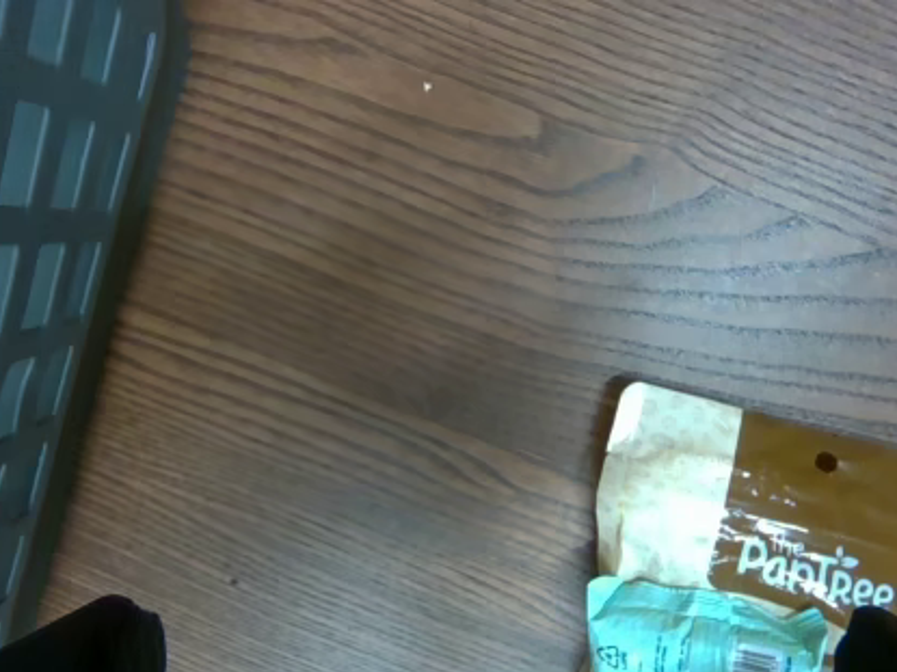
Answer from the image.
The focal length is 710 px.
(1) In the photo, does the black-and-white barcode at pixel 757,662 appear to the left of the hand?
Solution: No
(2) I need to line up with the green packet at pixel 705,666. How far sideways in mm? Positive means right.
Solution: 73
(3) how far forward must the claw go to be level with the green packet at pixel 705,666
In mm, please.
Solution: 100
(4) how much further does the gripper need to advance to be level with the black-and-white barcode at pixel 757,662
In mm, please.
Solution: 98
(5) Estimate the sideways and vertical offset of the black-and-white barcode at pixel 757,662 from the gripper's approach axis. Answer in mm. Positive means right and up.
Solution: 90, -111
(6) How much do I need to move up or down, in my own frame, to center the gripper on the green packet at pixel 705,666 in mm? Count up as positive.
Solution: -114
